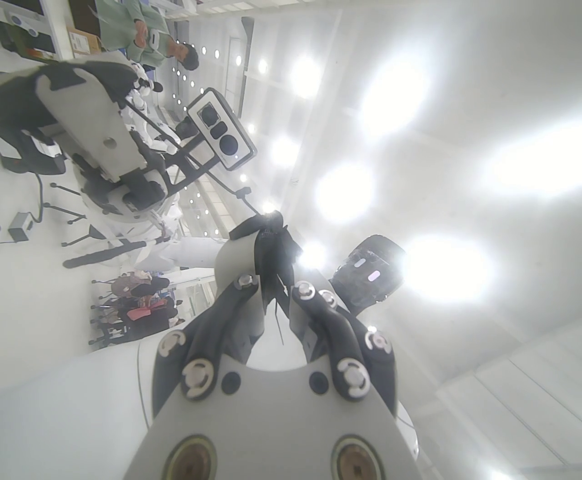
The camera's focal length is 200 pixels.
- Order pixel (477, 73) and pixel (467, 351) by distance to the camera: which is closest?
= pixel (477, 73)
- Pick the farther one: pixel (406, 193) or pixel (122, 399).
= pixel (406, 193)
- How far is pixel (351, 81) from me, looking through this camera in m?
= 2.87
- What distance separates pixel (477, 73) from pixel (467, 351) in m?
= 3.14
